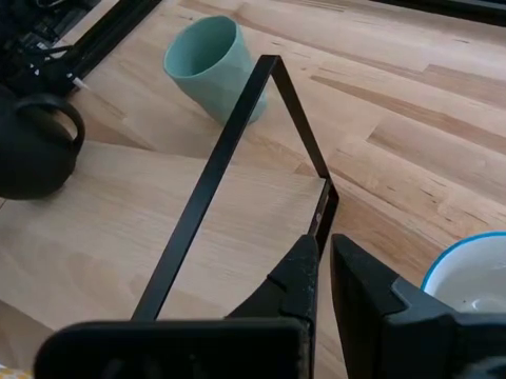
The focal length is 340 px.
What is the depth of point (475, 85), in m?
0.337
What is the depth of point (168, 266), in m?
0.153
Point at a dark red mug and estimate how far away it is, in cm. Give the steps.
Location: (13, 147)
Opposite edges: (16, 97), (16, 198)
Size in pixels = 198 - 97 = 101 px
True size ≈ 10.6 cm
Distance from the camera = focal length · true size / size in pixels = 340 · 10.6 / 101 = 35.7 cm
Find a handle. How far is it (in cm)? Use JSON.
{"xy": [45, 100], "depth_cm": 36.3}
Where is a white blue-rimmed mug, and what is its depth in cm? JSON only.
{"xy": [504, 272], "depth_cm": 19.7}
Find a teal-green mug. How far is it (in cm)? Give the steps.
Location: (214, 33)
Opposite edges: (188, 94), (241, 34)
Size in pixels = √((241 - 188)² + (94 - 34)²) = 80 px
True size ≈ 8.1 cm
Distance from the camera = focal length · true size / size in pixels = 340 · 8.1 / 80 = 34.4 cm
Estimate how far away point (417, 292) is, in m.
0.069
